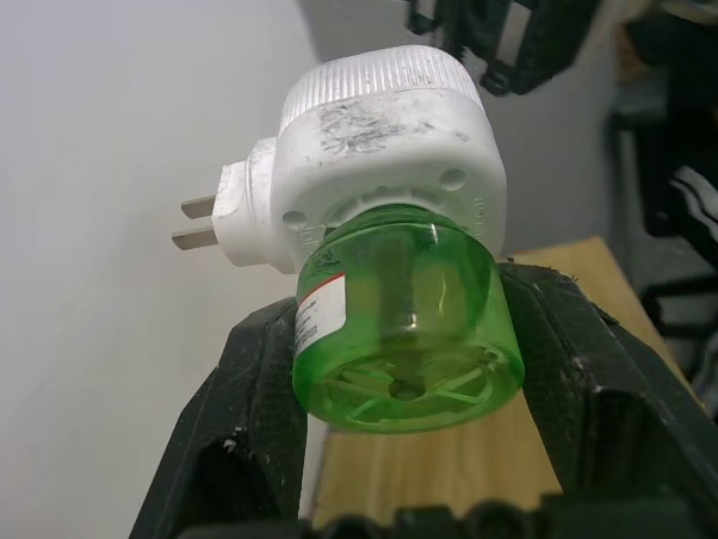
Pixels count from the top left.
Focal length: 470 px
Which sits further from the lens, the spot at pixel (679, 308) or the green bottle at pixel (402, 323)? The spot at pixel (679, 308) is the more distant one.
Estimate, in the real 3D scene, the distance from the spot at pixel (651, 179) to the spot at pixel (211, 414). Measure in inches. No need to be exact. I'd say 38 inches.
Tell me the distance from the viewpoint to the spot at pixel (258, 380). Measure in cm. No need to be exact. Looks like 7 centimeters.
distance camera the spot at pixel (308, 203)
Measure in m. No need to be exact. Roughly 0.09 meters from the viewpoint.
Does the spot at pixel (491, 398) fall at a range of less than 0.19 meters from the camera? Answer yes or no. Yes.
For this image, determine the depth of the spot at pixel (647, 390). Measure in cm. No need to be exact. The spot at pixel (647, 390) sits about 6 centimeters away.
